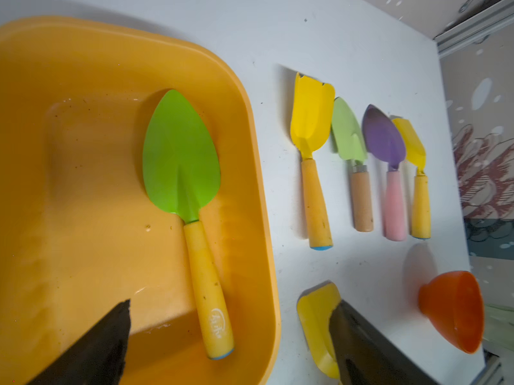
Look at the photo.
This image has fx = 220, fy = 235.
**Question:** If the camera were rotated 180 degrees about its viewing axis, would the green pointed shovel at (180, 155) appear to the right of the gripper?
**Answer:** Yes

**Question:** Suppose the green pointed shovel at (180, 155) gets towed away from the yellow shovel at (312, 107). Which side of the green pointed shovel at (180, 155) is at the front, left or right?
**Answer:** Left

